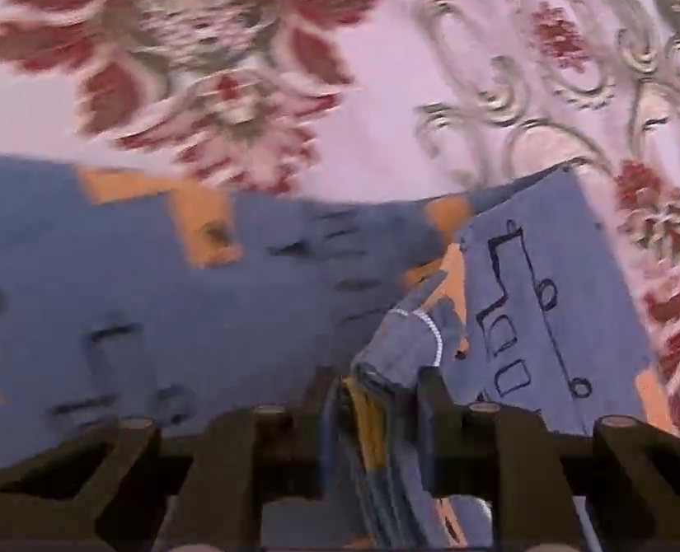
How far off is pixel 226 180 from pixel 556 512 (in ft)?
0.533

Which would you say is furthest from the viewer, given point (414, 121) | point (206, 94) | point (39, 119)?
point (414, 121)

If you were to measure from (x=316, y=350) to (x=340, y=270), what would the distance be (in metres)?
0.030

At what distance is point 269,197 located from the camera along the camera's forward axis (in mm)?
206

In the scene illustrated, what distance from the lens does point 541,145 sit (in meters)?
0.276

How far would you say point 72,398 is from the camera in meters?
0.157

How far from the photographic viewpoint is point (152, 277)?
180mm

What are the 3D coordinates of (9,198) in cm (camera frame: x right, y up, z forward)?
(-10.1, 2.2, 16.6)

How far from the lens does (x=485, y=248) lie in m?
0.196

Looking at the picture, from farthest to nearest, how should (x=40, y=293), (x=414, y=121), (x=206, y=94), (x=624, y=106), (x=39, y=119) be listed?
(x=624, y=106)
(x=414, y=121)
(x=206, y=94)
(x=39, y=119)
(x=40, y=293)

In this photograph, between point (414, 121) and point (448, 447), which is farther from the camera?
point (414, 121)

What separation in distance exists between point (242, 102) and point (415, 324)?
11.0 cm

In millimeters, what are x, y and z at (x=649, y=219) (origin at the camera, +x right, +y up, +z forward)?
(159, 27, 286)

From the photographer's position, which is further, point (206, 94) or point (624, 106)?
point (624, 106)

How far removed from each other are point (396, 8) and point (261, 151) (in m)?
0.103

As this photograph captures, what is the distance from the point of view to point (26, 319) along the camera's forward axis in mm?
157

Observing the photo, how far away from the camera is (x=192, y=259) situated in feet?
0.612

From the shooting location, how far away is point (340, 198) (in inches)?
8.89

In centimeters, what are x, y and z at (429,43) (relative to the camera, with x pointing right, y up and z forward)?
(4.0, 10.5, 26.1)

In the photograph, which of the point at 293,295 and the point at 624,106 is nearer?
the point at 293,295

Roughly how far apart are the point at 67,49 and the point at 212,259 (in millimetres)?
94

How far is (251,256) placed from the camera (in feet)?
0.643

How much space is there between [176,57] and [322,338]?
4.50 inches
